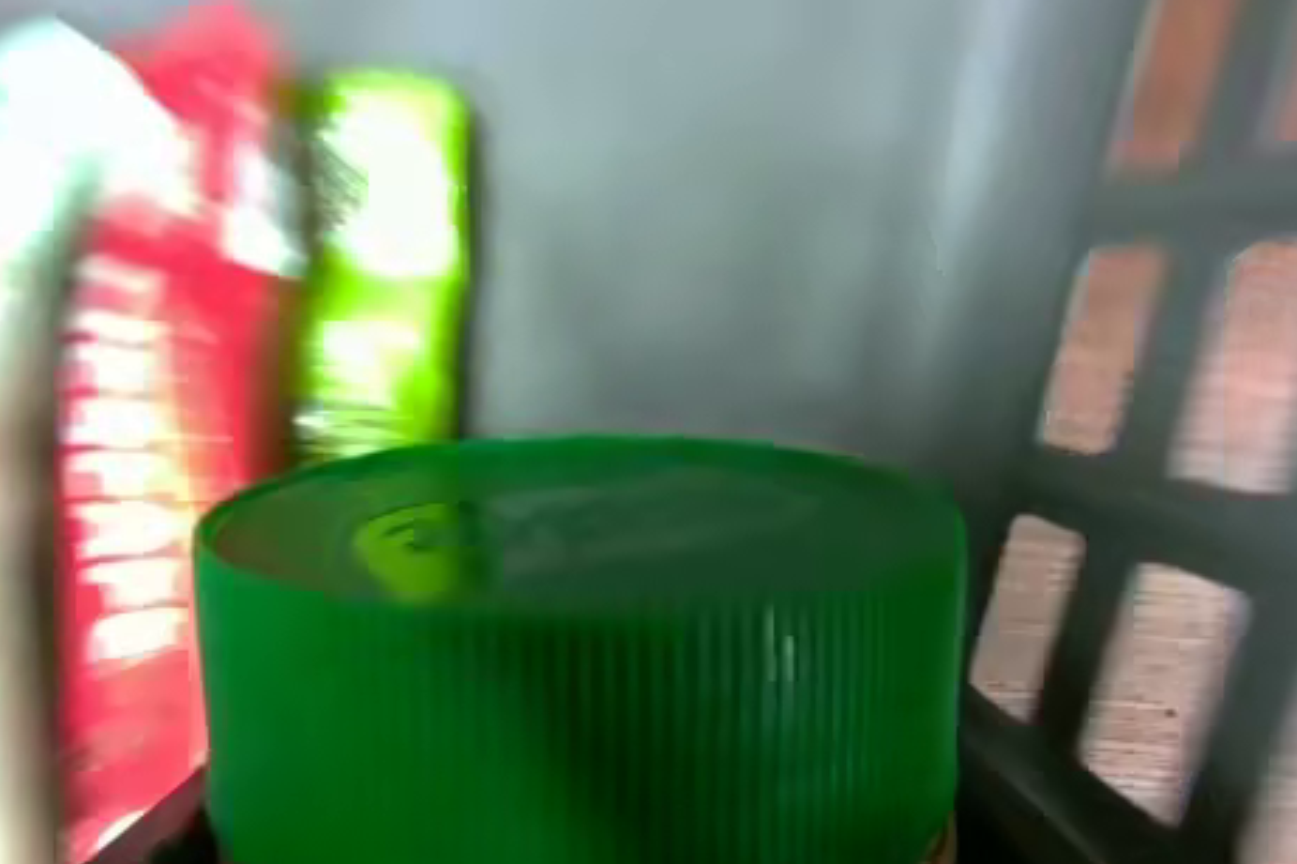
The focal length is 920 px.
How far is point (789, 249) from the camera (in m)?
0.130
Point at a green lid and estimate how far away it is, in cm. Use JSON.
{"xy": [578, 651], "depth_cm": 5.6}
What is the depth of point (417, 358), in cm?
11.9
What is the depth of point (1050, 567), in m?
0.119
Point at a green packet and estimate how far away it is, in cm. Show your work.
Position in the image: (384, 116)
Edge pixels: (314, 264), (469, 271)
Span in pixels = sqrt((469 - 314)^2 + (271 - 264)^2) = 155 px
Real span: about 2.0 cm
Distance = focal length * real span / span in pixels = 920 * 2.0 / 155 = 11.9 cm
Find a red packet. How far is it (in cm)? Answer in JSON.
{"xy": [164, 437], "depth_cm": 10.4}
